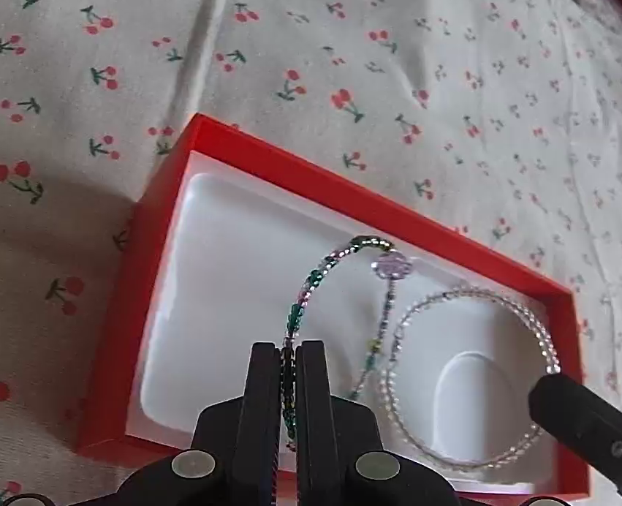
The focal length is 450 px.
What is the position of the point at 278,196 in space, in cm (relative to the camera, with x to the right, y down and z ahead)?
(-1.0, -1.8, 16.8)

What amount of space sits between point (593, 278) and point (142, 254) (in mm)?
299

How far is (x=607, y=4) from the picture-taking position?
0.61m

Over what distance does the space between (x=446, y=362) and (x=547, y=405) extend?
4.5 cm

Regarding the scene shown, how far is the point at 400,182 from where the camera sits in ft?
0.83

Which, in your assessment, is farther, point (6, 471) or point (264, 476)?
point (6, 471)

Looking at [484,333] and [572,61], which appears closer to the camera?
[484,333]

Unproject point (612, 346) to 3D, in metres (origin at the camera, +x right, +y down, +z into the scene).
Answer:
(0.200, 0.065, 0.314)

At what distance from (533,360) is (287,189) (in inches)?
5.08

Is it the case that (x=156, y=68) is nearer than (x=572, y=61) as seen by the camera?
Yes

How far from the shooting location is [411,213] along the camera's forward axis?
179mm

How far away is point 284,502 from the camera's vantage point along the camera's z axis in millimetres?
171

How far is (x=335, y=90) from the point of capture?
246 millimetres

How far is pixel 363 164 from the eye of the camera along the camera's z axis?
9.62 inches

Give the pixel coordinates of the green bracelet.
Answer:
(332,263)

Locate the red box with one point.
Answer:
(150, 245)

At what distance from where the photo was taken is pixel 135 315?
0.407 feet

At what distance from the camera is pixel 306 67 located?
0.794ft

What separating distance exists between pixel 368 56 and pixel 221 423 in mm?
235
